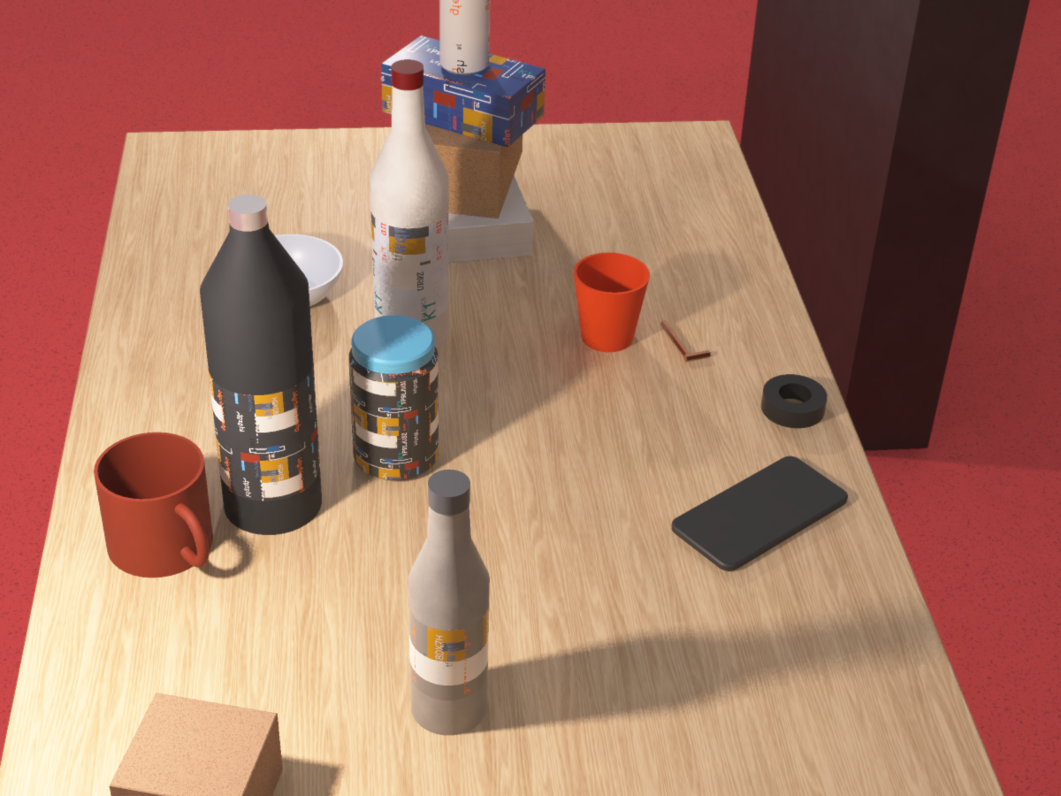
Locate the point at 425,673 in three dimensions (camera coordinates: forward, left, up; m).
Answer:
(1.238, 0.079, -0.207)

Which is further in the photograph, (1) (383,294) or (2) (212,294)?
(1) (383,294)

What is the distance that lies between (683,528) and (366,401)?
0.996 ft

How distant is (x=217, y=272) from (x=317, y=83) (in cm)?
258.5

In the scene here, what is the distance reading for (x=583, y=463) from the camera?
1.540 m

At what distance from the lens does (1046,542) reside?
8.601ft

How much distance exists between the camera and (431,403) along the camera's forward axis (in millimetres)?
1475

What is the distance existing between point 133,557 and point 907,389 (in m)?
1.642

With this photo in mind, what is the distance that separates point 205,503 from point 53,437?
1.451 meters

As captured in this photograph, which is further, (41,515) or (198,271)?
(41,515)

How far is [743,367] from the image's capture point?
5.476 ft

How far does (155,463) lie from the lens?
1438 mm

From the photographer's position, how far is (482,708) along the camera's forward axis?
4.194 feet

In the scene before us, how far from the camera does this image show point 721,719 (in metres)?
1.295

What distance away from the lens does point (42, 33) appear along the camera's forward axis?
3.976 m

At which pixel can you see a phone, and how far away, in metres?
[759, 513], 1.479 metres

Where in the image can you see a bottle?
[448, 615]

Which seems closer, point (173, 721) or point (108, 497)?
point (173, 721)

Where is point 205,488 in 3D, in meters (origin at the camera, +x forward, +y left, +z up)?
(1.399, 0.276, -0.077)
